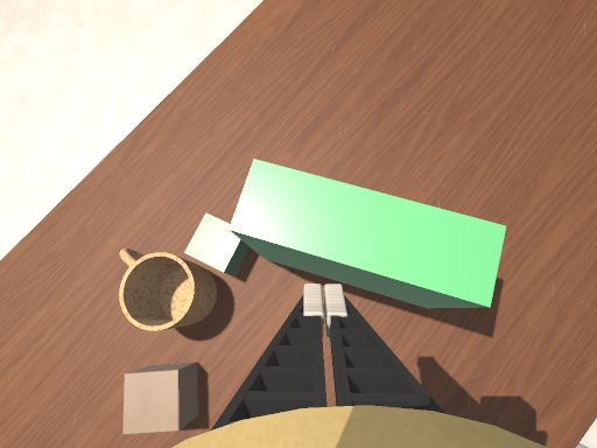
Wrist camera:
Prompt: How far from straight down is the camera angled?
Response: 14°

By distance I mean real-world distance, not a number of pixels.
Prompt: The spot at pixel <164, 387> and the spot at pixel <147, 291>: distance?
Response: 0.11 metres

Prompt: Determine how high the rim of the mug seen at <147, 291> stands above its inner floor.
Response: 0.08 metres

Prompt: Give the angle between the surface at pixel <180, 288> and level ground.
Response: 0°

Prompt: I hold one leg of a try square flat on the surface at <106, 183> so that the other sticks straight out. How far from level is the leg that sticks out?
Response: 90°

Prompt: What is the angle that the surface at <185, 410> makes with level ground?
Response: 90°

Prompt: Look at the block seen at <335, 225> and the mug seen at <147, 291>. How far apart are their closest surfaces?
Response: 0.07 metres

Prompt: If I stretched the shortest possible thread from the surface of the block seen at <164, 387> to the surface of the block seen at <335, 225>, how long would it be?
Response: 0.15 metres

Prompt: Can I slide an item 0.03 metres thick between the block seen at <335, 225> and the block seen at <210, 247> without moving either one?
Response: No

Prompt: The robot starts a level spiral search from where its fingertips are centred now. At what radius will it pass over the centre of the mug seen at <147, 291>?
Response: 0.18 metres

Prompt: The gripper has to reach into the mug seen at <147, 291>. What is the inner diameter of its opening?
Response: 0.07 metres

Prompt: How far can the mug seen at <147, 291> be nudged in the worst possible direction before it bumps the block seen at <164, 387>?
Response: 0.04 metres

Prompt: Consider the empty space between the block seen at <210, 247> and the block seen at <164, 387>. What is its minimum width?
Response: 0.11 metres

